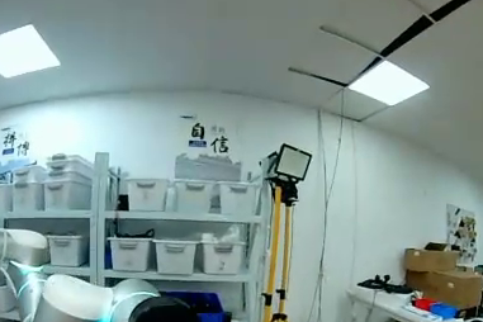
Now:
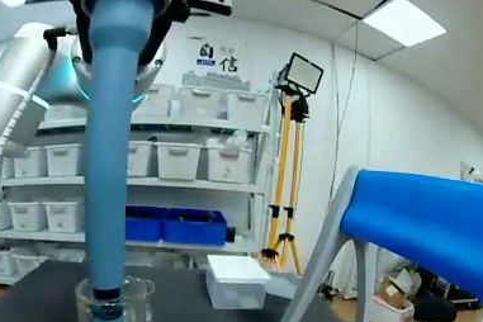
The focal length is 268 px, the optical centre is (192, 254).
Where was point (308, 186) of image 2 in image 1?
[299, 262]
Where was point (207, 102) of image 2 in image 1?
[200, 194]
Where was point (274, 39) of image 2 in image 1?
[262, 114]
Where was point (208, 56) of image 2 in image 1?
[199, 137]
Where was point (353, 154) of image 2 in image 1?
[341, 222]
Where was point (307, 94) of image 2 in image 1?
[296, 181]
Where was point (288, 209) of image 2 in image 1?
[280, 291]
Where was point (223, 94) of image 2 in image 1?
[216, 185]
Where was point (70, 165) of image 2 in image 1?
[72, 256]
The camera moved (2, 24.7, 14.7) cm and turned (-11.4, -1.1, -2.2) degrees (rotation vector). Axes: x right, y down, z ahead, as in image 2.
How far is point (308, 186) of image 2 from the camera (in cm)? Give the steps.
In image 1: (299, 262)
Lens distortion: too large to triangulate
Depth ≈ 223.6 cm
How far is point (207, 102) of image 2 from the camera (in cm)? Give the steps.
In image 1: (200, 194)
Lens distortion: too large to triangulate
Depth ≈ 157.1 cm
